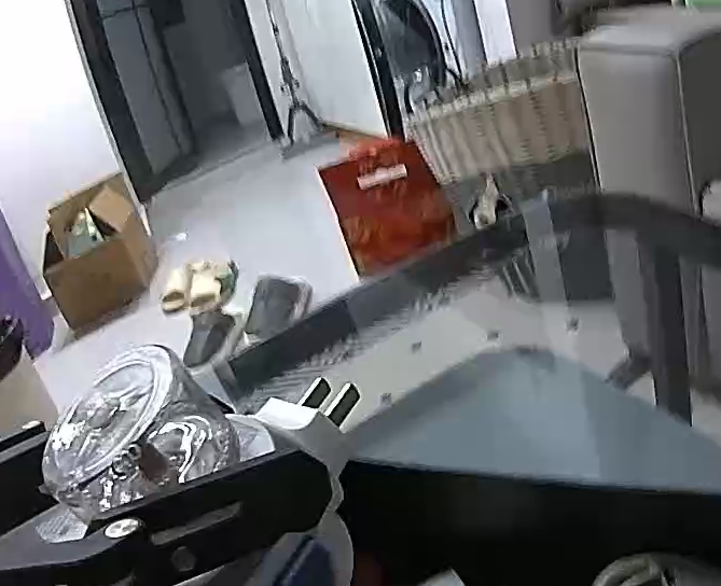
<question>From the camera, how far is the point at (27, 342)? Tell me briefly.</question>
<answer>Somewhere near 2035 mm.</answer>
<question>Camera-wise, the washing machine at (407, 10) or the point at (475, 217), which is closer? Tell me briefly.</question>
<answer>The point at (475, 217) is in front.</answer>
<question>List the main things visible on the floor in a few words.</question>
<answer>Cardboard box, slippers, red bag, wicker basket, tripod-like stand.</answer>
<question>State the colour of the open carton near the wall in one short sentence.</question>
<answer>The open carton is brown.</answer>
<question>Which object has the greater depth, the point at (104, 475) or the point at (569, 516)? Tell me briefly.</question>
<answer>My answer is the point at (569, 516).</answer>
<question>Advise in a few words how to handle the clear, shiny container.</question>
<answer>Grip gently and keep it steady.</answer>
